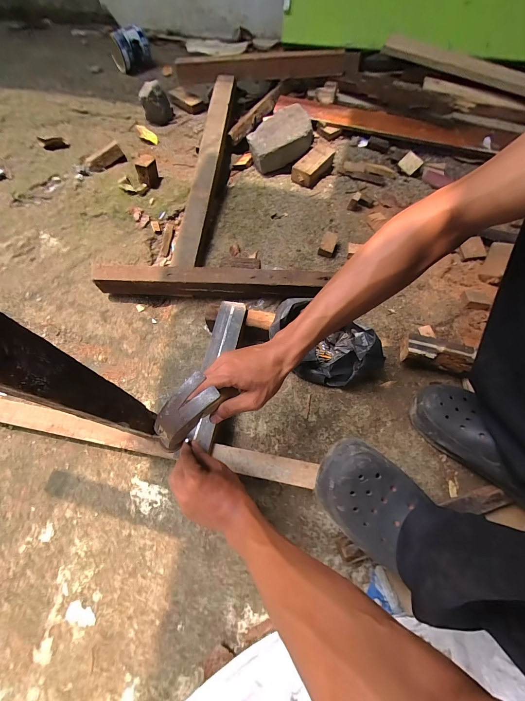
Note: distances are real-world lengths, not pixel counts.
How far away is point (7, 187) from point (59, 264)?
0.38 meters

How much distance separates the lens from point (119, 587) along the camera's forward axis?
1.426 feet

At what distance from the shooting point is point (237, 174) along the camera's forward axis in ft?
2.88

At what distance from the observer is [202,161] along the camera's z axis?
0.78 metres

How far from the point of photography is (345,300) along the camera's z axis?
1.081 feet

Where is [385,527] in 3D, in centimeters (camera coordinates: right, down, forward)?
(16.1, 23.1, 36.2)

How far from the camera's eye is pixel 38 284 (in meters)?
0.68

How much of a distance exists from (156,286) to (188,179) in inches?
17.53

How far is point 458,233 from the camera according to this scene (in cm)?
30.3

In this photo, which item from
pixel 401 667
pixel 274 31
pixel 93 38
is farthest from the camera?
pixel 274 31

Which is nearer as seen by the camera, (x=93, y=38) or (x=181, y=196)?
(x=181, y=196)

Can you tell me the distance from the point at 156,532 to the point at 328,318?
0.45 m

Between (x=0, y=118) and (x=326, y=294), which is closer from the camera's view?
(x=326, y=294)

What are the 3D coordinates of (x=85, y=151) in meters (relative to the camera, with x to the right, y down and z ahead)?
(-0.568, -0.638, 0.892)

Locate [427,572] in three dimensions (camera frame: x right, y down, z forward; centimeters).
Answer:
(15.4, 20.6, 25.9)

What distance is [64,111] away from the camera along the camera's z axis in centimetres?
96.5

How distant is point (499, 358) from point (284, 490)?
0.38m

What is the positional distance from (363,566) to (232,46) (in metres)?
1.82

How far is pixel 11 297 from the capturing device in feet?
2.23

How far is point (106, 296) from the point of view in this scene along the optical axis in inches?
25.81

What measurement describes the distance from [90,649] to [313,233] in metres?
0.92

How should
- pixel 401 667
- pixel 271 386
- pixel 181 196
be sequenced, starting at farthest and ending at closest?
pixel 181 196, pixel 271 386, pixel 401 667

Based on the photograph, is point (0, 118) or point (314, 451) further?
point (0, 118)
